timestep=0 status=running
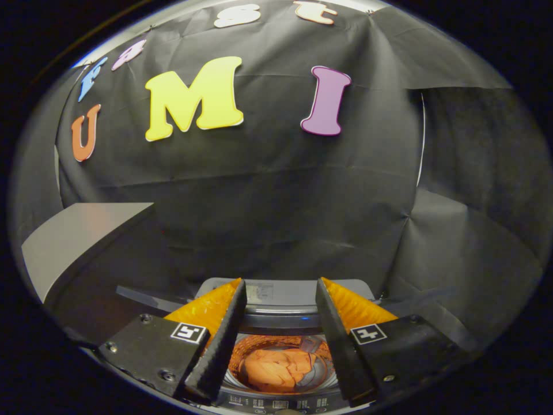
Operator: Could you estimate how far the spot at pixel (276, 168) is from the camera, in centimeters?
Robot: 47.4 centimetres
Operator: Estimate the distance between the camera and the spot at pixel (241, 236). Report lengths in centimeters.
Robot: 54.2 centimetres
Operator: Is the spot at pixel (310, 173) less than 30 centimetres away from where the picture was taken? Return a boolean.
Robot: False
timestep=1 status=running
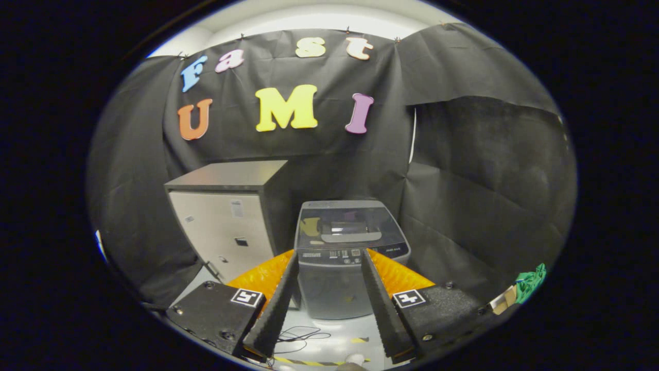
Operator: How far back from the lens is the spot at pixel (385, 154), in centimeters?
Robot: 64.4 centimetres
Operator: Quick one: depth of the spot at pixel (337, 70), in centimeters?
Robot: 47.9 centimetres
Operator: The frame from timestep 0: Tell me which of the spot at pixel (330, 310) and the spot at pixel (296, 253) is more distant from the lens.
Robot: The spot at pixel (296, 253)
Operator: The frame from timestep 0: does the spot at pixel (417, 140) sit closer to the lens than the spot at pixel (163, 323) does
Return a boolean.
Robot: False
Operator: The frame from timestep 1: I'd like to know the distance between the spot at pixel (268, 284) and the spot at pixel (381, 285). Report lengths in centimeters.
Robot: 7.1 centimetres
